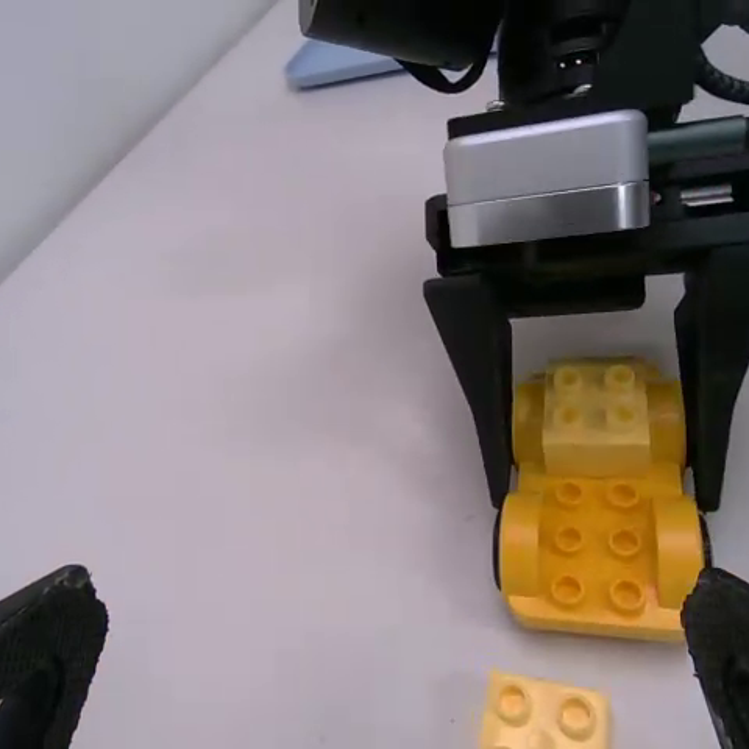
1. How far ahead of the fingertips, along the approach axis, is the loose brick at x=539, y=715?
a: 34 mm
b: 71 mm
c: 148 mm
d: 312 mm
a
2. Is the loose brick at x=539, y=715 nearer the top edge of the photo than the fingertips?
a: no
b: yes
a
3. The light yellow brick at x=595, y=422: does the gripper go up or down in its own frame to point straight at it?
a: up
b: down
b
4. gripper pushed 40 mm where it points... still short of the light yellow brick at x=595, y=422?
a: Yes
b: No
a
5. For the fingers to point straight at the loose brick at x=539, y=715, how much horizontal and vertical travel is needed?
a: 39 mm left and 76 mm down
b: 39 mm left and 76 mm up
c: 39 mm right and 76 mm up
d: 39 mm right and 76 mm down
d
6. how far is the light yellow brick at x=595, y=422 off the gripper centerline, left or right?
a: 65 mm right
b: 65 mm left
a
